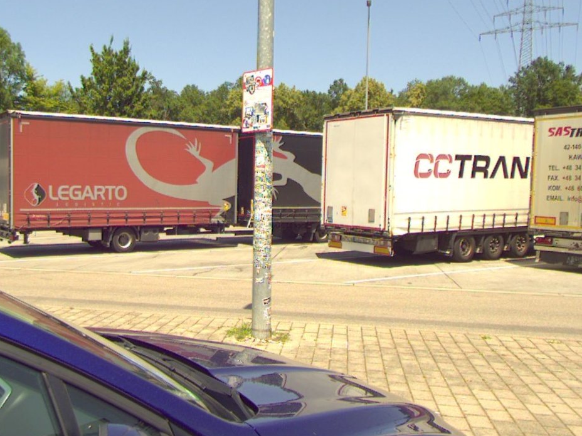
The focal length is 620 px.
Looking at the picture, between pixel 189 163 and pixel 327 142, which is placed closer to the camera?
pixel 327 142

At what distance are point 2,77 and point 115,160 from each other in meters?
25.1

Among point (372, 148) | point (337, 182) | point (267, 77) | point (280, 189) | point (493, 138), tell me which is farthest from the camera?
point (280, 189)

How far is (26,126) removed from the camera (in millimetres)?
16430

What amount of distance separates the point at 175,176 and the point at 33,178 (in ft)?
15.4

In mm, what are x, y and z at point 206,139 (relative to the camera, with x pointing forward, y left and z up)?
(20345, 2825, 2517)

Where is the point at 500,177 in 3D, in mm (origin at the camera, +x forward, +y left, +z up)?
(19631, -6028, 1143)

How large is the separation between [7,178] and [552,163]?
47.4 ft

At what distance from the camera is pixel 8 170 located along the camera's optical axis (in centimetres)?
1614

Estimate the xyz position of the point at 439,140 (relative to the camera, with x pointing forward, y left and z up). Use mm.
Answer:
(17706, -3924, 2018)

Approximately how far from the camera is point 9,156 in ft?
53.0

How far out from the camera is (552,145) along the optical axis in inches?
680

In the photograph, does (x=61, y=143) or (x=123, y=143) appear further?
(x=123, y=143)

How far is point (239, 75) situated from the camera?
6615 millimetres

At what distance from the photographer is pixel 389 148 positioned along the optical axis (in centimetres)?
1651

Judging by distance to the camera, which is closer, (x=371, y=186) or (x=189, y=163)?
(x=371, y=186)

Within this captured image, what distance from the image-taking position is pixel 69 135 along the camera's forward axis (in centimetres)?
1726

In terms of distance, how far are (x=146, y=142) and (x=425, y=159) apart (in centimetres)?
821

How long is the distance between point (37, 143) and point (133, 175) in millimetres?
3162

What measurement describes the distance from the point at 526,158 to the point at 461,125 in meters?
1.93

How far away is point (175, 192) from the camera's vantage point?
64.6 ft

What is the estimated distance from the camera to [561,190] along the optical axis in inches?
673

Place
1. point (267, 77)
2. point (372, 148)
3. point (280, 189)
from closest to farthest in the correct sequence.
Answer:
point (267, 77) → point (372, 148) → point (280, 189)
